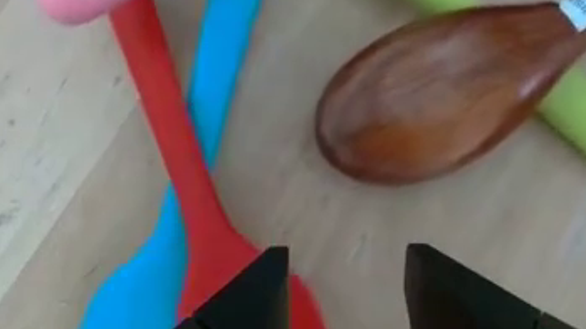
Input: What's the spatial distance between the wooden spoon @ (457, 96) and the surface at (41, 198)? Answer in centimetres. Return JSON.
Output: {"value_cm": 11.6}
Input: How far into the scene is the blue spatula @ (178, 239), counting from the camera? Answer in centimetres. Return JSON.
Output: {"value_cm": 14.4}
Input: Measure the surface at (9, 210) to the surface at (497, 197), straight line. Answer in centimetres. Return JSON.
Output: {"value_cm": 14.1}
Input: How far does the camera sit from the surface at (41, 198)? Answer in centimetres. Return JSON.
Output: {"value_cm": 15.1}
